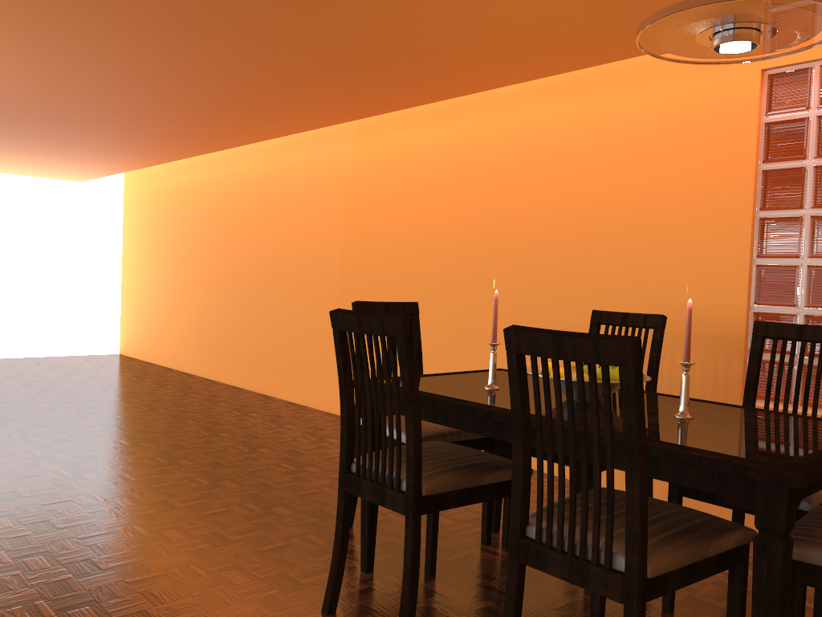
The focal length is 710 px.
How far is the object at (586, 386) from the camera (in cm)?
193.4
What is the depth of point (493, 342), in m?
2.045
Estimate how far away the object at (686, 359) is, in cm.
172.4
